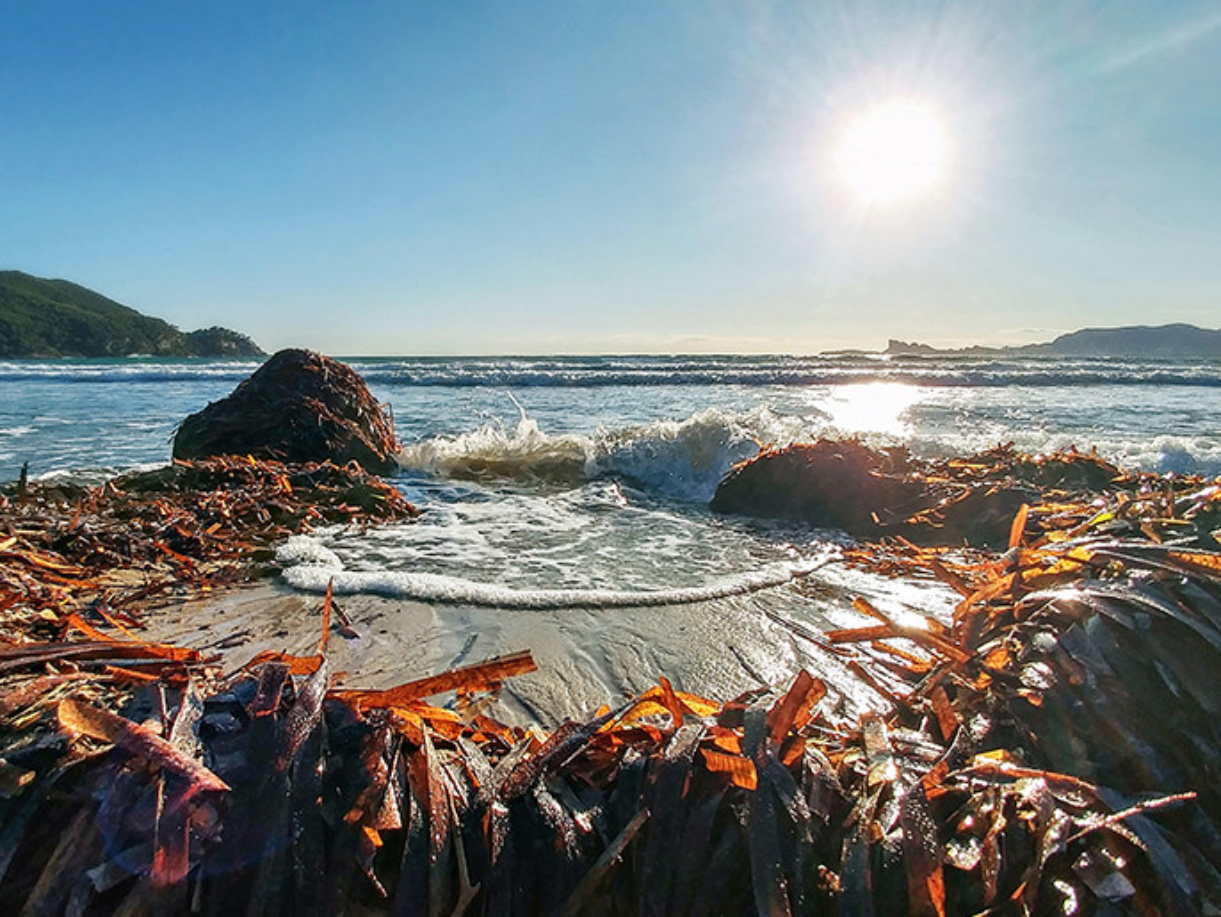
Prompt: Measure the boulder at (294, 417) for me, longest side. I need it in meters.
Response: Around 0.90 m

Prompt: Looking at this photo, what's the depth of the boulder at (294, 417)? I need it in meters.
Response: Around 3.79 m

